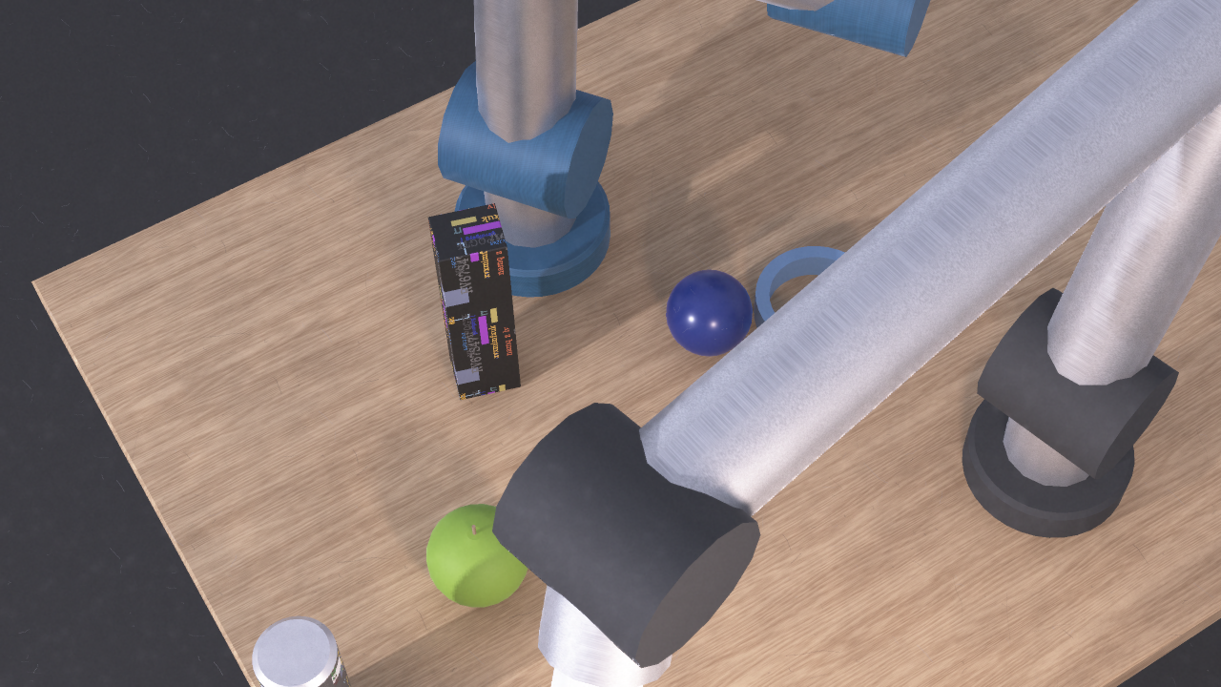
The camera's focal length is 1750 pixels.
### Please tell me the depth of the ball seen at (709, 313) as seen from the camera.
131 centimeters

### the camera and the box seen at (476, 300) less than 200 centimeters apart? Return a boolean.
True

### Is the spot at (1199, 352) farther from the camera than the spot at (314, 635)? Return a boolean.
True

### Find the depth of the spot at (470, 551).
120 centimeters

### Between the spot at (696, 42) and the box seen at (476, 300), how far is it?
42 centimeters

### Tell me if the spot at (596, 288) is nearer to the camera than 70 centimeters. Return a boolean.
False

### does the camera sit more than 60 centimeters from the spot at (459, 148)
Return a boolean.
True

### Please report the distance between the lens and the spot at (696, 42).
155 centimeters

